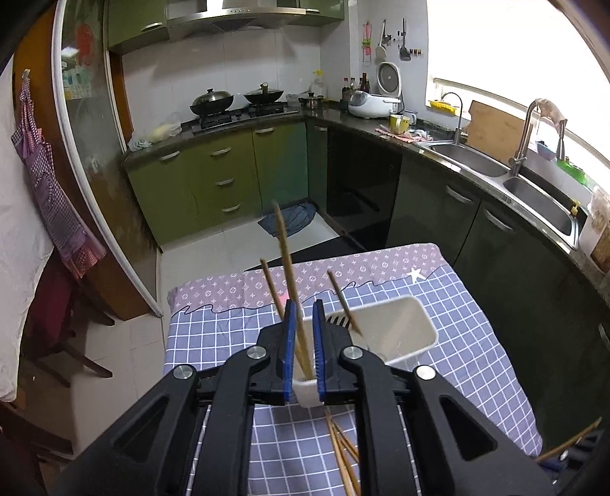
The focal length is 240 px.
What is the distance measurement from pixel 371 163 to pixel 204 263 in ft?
4.04

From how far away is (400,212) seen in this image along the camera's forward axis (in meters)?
1.04

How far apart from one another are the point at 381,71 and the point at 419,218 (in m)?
1.13

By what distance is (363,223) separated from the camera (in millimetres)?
1373

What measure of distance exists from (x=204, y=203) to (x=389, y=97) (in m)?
1.50

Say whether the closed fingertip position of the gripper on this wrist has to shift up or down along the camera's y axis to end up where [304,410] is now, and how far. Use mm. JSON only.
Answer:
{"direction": "down", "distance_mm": 188}

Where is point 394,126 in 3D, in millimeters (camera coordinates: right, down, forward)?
(436, -588, 947)

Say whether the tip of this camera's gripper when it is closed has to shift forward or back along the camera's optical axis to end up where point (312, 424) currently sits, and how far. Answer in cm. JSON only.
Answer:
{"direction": "forward", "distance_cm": 12.4}

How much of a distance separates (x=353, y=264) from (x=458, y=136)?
41.61 inches

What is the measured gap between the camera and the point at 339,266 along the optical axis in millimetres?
476

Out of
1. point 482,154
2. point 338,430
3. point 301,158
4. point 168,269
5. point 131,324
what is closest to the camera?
point 338,430

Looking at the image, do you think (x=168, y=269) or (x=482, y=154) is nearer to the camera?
(x=482, y=154)

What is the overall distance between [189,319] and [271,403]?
1.278 ft

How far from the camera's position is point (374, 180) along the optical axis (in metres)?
1.13

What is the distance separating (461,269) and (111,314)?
1946 millimetres

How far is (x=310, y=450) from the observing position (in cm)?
22.6

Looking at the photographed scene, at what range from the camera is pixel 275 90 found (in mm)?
1427

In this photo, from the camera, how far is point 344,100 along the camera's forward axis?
1493 millimetres

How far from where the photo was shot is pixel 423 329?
0.673ft

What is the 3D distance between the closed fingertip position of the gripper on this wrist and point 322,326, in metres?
0.03

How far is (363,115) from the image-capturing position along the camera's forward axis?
1253 millimetres

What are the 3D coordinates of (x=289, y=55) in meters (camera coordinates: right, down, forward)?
(-0.111, -1.717, 1.550)

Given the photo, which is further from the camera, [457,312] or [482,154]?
[482,154]

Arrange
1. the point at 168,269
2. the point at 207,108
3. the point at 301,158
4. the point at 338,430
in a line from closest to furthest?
the point at 338,430, the point at 207,108, the point at 168,269, the point at 301,158

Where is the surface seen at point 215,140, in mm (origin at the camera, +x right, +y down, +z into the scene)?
(-555, -701, 1311)

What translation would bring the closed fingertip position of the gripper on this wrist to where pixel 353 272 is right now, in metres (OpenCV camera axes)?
(0.103, 0.011, 0.329)

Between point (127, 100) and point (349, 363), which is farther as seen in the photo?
point (127, 100)
